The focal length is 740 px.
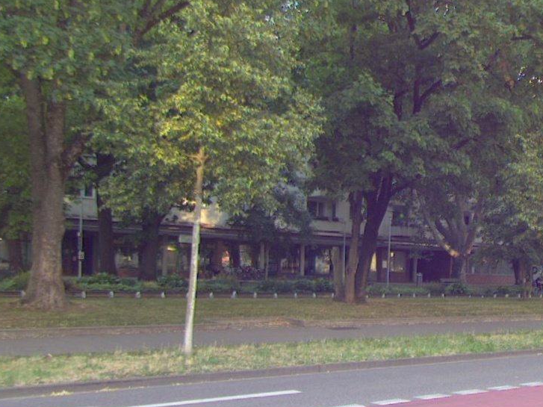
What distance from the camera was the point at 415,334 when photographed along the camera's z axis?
55.1ft

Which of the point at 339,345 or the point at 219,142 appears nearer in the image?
the point at 219,142

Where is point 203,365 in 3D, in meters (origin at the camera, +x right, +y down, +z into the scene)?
(-1.02, 2.41, 11.57)

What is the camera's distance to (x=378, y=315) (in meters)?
20.7

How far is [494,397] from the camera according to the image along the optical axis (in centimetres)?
891

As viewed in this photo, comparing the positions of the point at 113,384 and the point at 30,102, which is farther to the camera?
the point at 30,102

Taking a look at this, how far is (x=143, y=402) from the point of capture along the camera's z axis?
30.1 feet

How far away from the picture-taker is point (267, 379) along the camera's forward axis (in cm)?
1095

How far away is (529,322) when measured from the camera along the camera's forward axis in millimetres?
20979

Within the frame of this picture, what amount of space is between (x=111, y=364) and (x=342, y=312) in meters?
9.81

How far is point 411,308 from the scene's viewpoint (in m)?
22.5

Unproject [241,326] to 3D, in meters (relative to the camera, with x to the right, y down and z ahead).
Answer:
(-0.68, 2.83, 17.87)

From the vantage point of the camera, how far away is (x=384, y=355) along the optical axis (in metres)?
13.1

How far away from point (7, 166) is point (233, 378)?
12.8 metres

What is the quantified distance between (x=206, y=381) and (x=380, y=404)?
3226 mm

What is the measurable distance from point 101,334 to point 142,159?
4896 mm

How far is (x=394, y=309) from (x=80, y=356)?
11.5 m

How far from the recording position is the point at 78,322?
54.8 feet

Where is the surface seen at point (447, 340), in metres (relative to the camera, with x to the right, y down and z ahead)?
(3.86, 2.88, 15.75)

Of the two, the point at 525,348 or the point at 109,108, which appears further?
the point at 525,348

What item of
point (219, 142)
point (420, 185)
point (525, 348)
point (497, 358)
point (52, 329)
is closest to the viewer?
point (219, 142)

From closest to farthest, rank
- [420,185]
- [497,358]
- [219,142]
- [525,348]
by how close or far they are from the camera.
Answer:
[219,142], [497,358], [525,348], [420,185]

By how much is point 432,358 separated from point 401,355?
2.06ft
